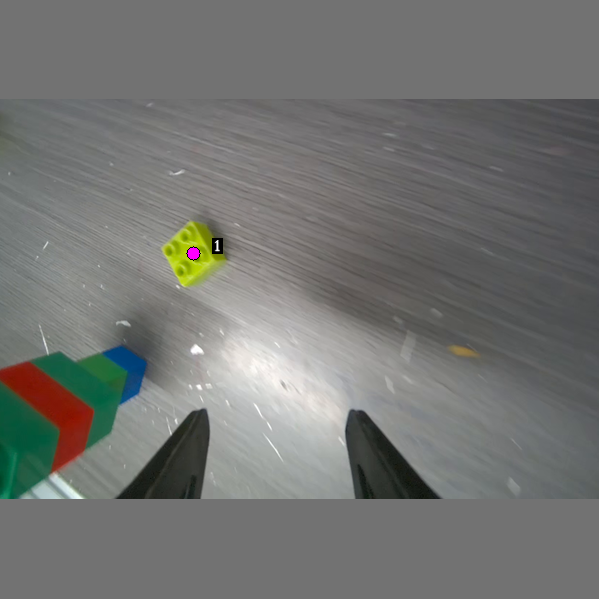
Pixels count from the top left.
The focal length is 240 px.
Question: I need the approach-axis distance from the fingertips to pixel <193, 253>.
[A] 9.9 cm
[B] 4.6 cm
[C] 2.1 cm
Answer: A

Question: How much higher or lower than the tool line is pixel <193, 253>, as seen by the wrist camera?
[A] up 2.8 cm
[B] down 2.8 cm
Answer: A

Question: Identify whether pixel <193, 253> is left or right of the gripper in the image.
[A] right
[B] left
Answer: B

